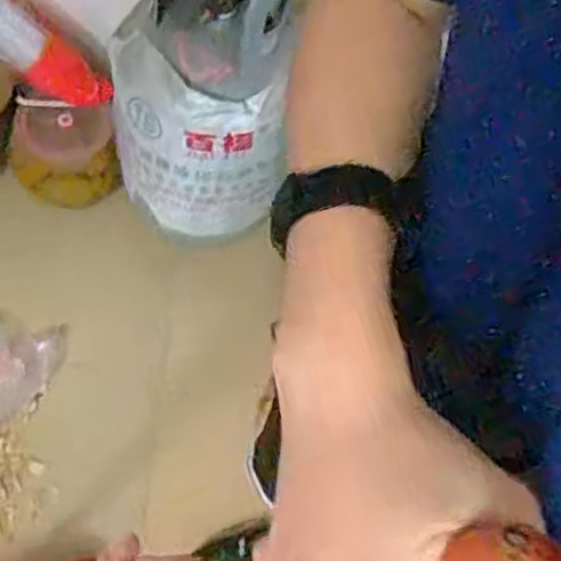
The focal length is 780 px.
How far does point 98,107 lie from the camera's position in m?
1.384

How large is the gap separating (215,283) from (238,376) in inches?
7.35

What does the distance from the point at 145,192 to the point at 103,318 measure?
296 mm

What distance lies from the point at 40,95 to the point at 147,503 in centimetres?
77.6

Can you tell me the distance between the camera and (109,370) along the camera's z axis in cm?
144.7

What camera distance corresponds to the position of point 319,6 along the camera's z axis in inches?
43.30

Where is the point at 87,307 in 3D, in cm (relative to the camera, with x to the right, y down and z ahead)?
(-37.6, 5.3, 149.3)

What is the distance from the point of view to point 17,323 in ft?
4.564

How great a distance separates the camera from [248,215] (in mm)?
1351

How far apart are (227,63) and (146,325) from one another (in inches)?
23.60

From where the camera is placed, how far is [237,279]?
1565 mm

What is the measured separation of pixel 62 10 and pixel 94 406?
72.3 centimetres

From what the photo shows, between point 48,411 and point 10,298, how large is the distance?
23.0 cm

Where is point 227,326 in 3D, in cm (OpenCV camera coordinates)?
(-10.5, 8.8, 153.0)

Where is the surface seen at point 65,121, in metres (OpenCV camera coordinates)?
(-0.405, -0.300, 1.425)

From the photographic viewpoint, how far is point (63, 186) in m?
1.429

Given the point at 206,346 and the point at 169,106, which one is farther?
the point at 206,346

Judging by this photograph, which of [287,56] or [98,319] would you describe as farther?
[98,319]

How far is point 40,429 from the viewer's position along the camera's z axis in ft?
4.504

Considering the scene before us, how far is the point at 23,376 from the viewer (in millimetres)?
1377
